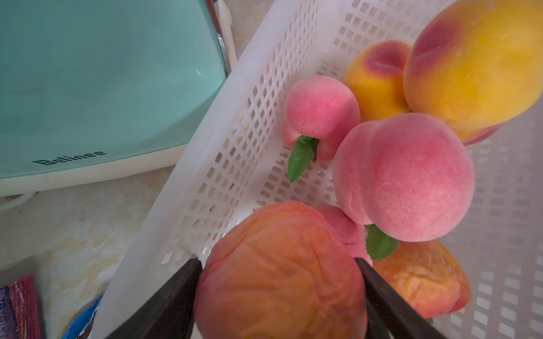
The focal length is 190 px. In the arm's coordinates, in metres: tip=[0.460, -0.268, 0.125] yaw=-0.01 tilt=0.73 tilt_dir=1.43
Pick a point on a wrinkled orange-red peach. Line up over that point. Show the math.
Wrinkled orange-red peach: pixel (281, 281)
Where the gripper would land: (273, 270)
Gap right in the image ≈ -0.001 m
Gap up in the image ≈ 0.004 m
Image right, in the arm's axes = (cos(yaw), sin(yaw)) = (cos(-0.01), sin(-0.01)) = (1.000, -0.010)
Image up, in the arm's axes = (-sin(yaw), cos(yaw)) = (0.010, 1.000)
Move = gap right · image right + gap up · image up = -0.001 · (1.000, -0.010) + 0.004 · (0.010, 1.000) = (-0.001, 0.004) m
Goal = tip + move = (0.460, -0.268) + (-0.001, 0.004) = (0.459, -0.264) m
Length of the move = √((-0.001)² + 0.004²) = 0.004 m
Lined up to begin with (within 0.02 m)? 0.004 < 0.02, so yes
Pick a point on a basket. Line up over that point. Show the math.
Basket: pixel (229, 174)
Where the gripper would land: (273, 270)
Gap right in the image ≈ -0.029 m
Gap up in the image ≈ 0.052 m
Image right, in the arm's axes = (cos(yaw), sin(yaw)) = (cos(-0.01), sin(-0.01)) = (1.000, -0.010)
Image up, in the arm's axes = (-sin(yaw), cos(yaw)) = (0.010, 1.000)
Move = gap right · image right + gap up · image up = -0.029 · (1.000, -0.010) + 0.052 · (0.010, 1.000) = (-0.028, 0.052) m
Goal = tip + move = (0.460, -0.268) + (-0.028, 0.052) = (0.432, -0.216) m
Length of the move = √((-0.028)² + 0.052²) = 0.059 m
Lined up to begin with (within 0.02 m)? 0.059 ≥ 0.02, so no
